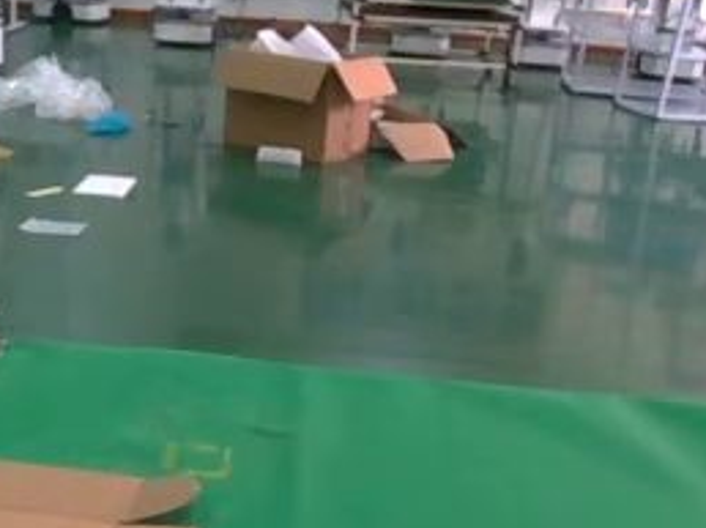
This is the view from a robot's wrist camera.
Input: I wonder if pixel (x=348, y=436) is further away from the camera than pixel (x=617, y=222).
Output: nope
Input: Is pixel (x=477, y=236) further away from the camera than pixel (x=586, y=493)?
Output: yep
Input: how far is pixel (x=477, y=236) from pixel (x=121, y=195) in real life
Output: Best guess: 1.23 m.
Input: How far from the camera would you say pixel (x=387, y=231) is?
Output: Approximately 3.66 m.
